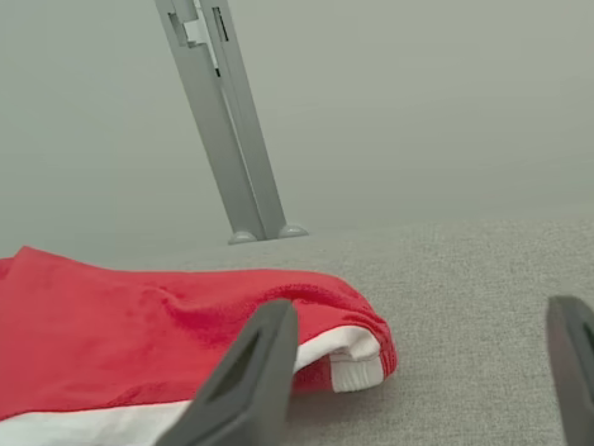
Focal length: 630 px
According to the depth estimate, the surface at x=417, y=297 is 34.3 centimetres from the camera.
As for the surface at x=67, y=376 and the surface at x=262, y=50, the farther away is the surface at x=262, y=50.
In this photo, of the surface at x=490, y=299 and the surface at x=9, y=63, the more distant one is the surface at x=9, y=63.
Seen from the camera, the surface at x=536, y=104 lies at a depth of 66.5 centimetres.
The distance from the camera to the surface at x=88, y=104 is 78.5 centimetres.
